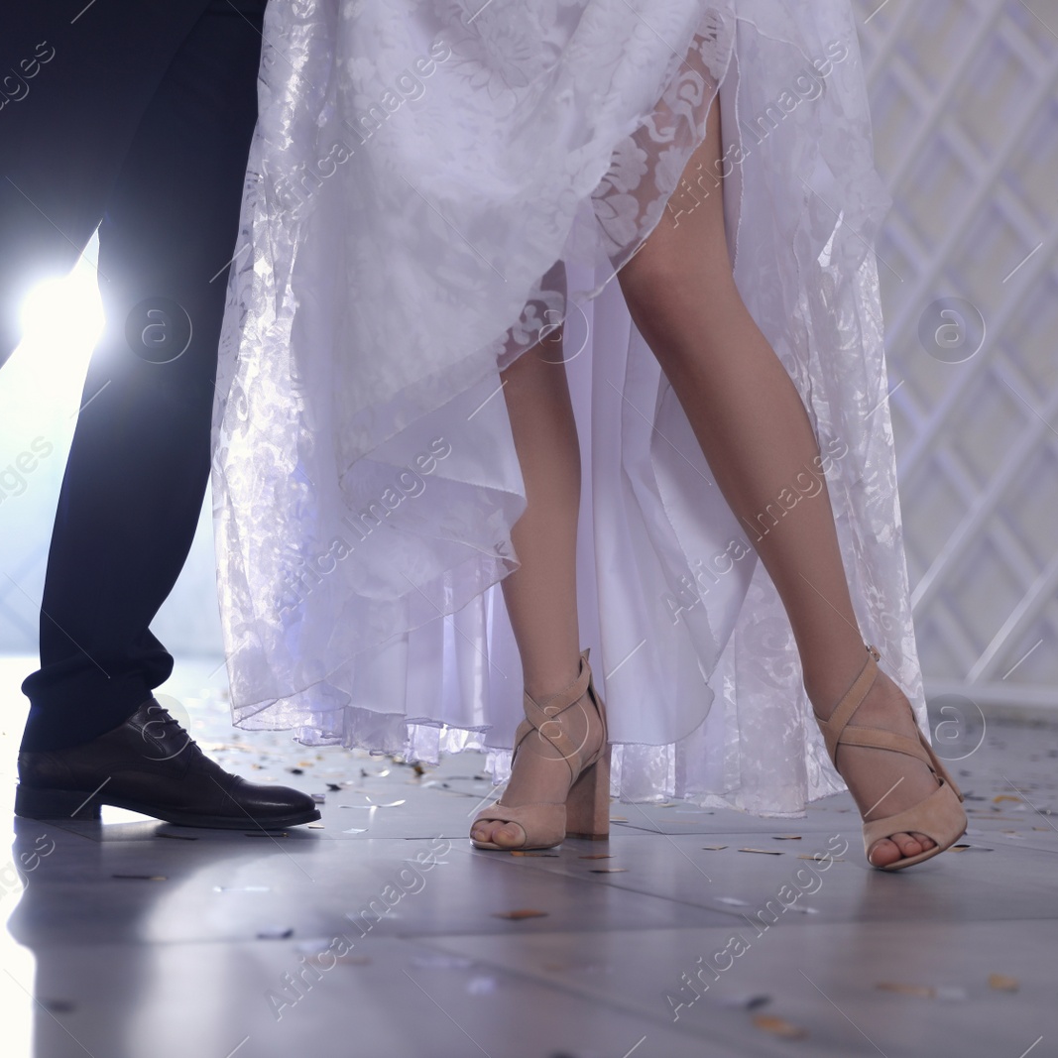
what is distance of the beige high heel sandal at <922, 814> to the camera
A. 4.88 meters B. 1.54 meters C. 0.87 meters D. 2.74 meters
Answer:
B. 1.54 meters
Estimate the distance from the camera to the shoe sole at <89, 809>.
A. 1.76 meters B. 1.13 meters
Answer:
A. 1.76 meters
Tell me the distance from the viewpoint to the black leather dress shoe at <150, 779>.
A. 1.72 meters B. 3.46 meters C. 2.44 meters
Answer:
A. 1.72 meters
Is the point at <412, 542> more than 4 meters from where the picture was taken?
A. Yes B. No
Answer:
B. No
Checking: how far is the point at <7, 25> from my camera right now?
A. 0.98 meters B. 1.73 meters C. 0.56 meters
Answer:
B. 1.73 meters
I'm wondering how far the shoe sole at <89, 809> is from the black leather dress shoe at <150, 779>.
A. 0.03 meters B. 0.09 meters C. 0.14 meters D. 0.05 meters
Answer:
B. 0.09 meters
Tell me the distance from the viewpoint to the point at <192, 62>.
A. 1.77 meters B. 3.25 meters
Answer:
A. 1.77 meters
